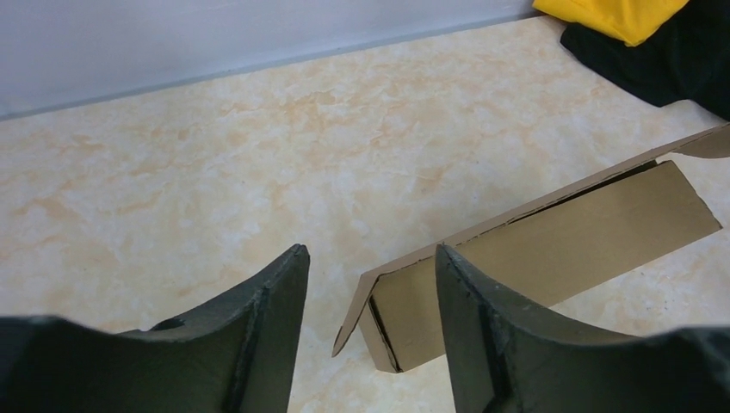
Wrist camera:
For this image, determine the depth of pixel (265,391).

9.2 cm

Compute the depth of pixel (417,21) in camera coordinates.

60.4 cm

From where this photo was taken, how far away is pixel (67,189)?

46.3 cm

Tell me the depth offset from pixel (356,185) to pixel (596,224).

-21.9 cm

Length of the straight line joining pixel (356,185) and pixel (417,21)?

31.6 cm

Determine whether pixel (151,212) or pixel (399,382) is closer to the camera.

Pixel (399,382)

